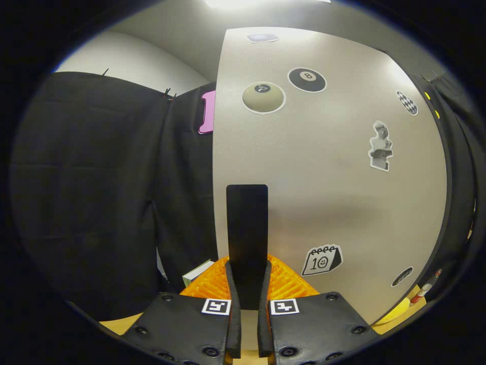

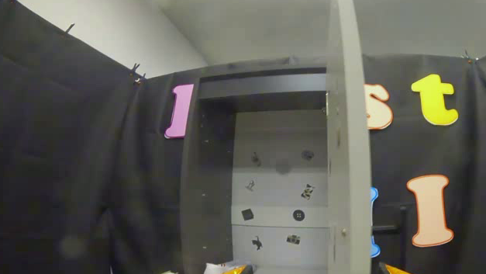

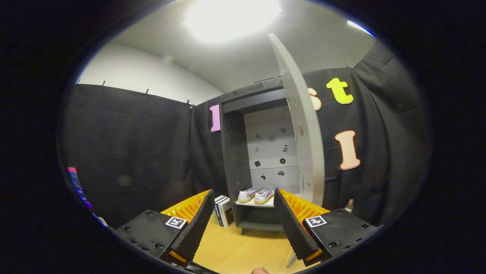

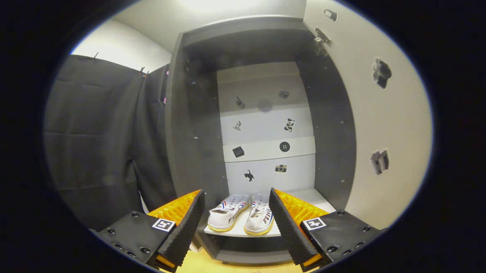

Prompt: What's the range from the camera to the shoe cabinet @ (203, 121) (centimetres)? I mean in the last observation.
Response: 36.1 cm

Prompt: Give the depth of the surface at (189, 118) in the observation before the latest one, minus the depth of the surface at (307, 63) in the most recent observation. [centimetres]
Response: 96.4 cm

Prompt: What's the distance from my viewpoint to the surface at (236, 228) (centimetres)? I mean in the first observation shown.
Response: 11.3 cm

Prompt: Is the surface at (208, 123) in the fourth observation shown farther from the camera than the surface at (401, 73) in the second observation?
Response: no

